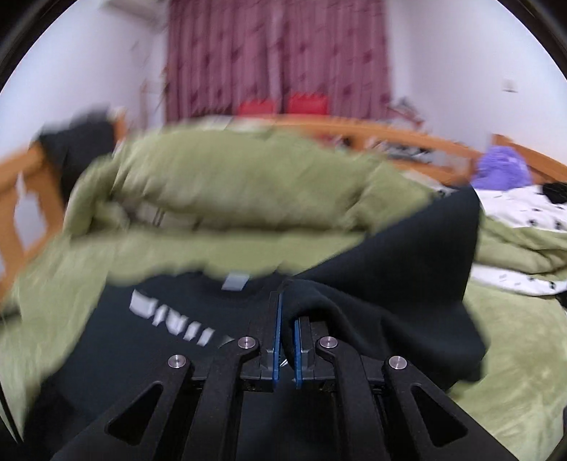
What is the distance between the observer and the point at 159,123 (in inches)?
78.44

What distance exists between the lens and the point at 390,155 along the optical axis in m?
1.55

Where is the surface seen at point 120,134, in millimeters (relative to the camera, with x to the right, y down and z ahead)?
(-774, -466, 781)

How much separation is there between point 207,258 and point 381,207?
393 millimetres

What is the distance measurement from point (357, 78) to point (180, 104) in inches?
71.03

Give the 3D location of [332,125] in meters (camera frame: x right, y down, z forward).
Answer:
(0.188, -0.409, 0.782)

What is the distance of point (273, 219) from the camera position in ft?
1.60

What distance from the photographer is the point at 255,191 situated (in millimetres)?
469

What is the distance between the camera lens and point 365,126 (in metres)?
0.78

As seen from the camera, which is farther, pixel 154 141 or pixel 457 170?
pixel 457 170

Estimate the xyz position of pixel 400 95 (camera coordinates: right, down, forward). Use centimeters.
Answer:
(120.3, -143.7, 178.7)

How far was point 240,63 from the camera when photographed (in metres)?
1.69

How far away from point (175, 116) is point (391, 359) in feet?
8.36

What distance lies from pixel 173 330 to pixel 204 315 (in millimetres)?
53

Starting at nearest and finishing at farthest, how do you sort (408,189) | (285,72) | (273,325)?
(273,325), (408,189), (285,72)

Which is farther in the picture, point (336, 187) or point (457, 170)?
point (457, 170)

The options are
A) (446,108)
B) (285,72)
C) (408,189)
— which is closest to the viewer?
(408,189)

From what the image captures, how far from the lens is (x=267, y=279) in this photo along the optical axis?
0.37 meters

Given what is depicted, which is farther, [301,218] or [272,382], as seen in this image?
[301,218]

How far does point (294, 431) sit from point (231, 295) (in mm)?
227

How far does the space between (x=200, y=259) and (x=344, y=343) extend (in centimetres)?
41.0

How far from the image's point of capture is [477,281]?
0.34 meters

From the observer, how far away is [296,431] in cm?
15.6
